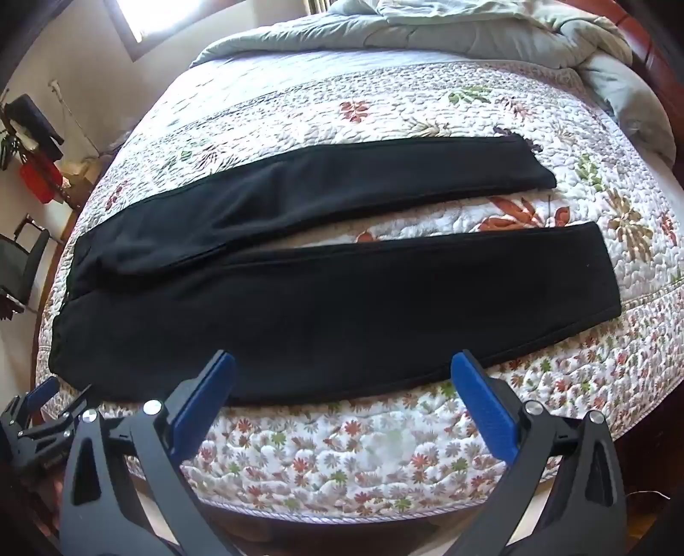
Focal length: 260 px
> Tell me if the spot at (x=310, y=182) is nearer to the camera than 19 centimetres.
No
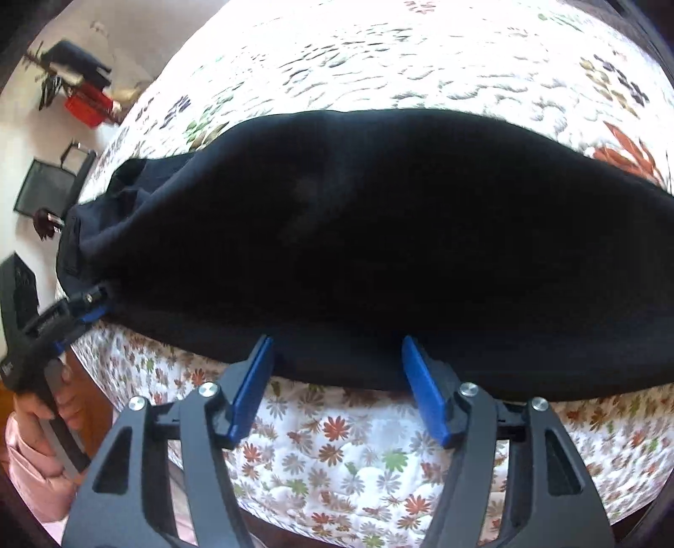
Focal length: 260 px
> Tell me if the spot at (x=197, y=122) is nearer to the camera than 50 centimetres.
Yes
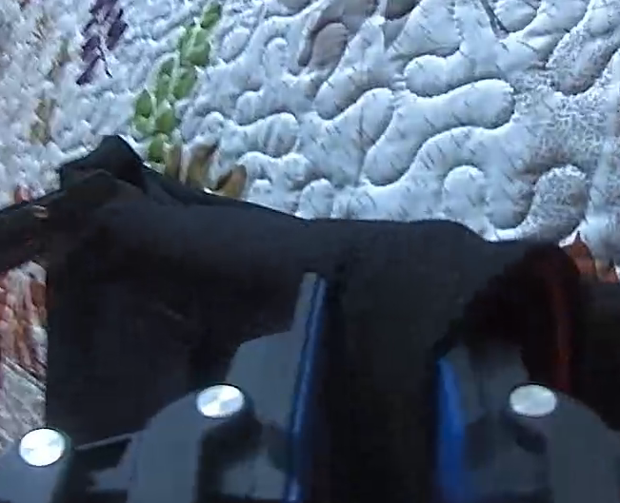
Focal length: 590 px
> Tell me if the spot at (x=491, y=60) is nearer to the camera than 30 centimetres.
Yes
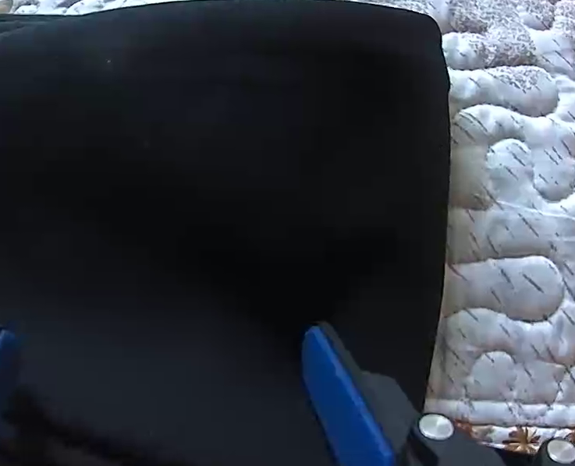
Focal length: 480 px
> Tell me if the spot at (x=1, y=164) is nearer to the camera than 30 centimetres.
Yes
